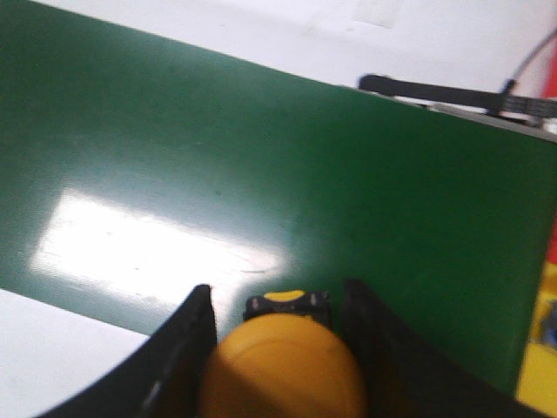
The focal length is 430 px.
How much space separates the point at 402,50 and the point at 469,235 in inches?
6.26

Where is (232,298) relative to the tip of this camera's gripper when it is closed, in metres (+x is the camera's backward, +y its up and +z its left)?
(-0.090, -0.016, 0.024)

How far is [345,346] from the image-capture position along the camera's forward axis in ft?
0.327

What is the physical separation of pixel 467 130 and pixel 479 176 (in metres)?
0.025

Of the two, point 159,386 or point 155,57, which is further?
point 155,57

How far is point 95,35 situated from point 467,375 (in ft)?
0.778

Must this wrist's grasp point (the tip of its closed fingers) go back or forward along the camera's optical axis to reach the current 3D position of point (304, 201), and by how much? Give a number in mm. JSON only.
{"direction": "forward", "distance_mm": 99}

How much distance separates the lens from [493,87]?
304mm

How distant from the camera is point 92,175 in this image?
0.218 metres

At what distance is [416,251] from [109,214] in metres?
0.153

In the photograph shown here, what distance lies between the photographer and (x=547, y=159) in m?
0.219

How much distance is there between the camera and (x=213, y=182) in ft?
0.714

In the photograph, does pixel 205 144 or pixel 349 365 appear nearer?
pixel 349 365

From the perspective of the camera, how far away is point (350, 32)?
12.36 inches

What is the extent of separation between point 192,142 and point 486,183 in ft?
0.492

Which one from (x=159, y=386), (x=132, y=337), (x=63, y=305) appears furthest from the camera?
(x=132, y=337)

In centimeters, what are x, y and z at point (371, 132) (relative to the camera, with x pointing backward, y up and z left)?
(-22.2, 3.4, -4.9)

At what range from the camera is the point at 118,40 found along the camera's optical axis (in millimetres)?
232

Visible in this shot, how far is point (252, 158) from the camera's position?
0.721 ft

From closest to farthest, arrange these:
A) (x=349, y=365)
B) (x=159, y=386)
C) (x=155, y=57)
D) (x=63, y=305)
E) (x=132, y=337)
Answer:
(x=159, y=386) < (x=349, y=365) < (x=63, y=305) < (x=155, y=57) < (x=132, y=337)

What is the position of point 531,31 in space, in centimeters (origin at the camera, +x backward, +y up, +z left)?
(-31.2, 12.1, -18.5)

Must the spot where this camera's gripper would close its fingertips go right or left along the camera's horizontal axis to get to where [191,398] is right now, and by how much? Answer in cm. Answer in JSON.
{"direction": "left", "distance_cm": 2.0}

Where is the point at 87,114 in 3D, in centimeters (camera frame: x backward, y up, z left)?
(-22.5, 4.4, 9.8)

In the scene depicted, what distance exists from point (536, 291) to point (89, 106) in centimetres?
24.2

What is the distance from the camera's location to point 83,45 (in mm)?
232

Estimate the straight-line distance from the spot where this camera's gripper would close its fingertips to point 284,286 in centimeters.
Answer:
9.2

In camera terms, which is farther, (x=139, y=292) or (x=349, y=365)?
(x=139, y=292)
